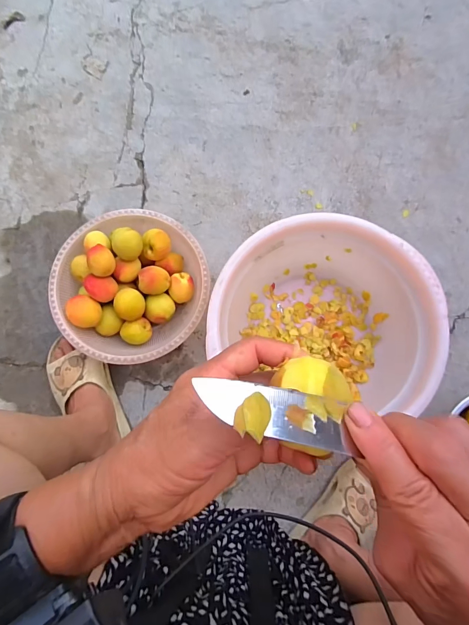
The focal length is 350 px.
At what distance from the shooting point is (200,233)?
725 mm

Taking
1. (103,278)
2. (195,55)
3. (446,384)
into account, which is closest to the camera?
(103,278)

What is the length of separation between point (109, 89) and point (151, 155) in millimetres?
191

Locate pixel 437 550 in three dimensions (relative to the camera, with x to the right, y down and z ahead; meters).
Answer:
(0.091, 0.107, 0.159)

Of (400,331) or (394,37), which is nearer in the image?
(400,331)

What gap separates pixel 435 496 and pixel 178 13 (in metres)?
1.049

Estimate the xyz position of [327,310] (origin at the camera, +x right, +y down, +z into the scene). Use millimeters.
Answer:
(182, -5, 694)

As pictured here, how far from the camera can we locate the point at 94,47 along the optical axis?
0.814 metres

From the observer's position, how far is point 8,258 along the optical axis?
71.1cm

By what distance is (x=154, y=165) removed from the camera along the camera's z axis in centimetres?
75.6

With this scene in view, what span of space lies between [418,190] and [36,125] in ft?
2.735

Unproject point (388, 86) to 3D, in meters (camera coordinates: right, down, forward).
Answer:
(0.348, -0.511, 0.802)

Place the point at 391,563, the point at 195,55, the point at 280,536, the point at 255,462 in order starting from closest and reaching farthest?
the point at 391,563
the point at 255,462
the point at 280,536
the point at 195,55

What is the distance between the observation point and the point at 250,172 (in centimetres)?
75.6

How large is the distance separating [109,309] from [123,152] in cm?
35.8

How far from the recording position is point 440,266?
2.364ft

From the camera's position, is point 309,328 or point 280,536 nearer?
point 280,536

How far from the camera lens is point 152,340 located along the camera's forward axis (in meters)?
0.669

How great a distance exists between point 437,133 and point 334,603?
878 mm

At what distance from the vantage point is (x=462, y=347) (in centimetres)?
69.3

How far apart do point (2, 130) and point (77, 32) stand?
0.295 meters

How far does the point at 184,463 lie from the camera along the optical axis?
0.183 metres

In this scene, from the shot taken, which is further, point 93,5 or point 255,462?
point 93,5
